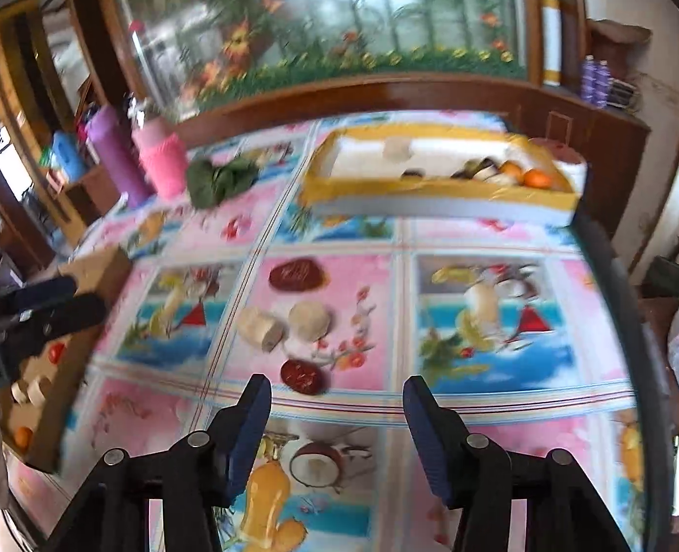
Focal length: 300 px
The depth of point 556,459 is 6 cm.
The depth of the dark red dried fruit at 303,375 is 19 cm.
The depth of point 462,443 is 7 cm.
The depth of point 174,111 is 121 cm.
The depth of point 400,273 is 25 cm.
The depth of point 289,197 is 37 cm.
